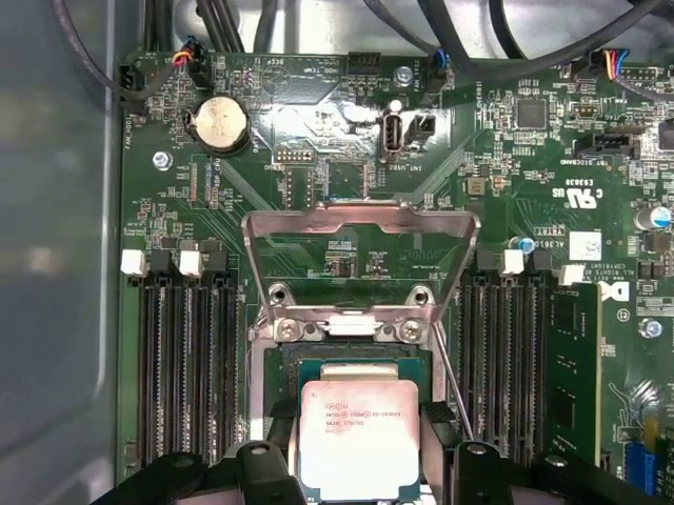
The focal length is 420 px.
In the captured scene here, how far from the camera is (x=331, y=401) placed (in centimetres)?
14.7

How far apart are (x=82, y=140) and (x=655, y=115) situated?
222 mm

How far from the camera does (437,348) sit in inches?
6.51

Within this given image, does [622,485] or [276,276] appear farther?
[276,276]

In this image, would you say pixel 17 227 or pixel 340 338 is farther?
pixel 340 338

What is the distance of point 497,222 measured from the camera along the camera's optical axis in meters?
0.168

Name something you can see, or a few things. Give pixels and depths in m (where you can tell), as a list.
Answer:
- cpu (359, 436): 0.146 m
- load plate (359, 219)
- socket (276, 364): 0.163 m
- green motherboard (316, 159): 0.167 m

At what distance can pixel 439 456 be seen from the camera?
11.2 centimetres

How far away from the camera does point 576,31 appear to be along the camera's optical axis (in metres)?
0.183

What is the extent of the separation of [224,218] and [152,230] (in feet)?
0.096

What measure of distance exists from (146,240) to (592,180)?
18.2 cm

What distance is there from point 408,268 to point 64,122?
0.429ft

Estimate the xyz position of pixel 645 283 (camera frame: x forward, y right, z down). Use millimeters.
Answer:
(168, 126, 11)

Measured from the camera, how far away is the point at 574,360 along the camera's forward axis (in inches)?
5.69

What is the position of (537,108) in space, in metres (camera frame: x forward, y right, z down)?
(0.168, 0.082, -0.061)

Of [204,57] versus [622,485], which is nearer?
[622,485]

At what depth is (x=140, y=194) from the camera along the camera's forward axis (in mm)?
165

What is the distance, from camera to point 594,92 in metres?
0.169
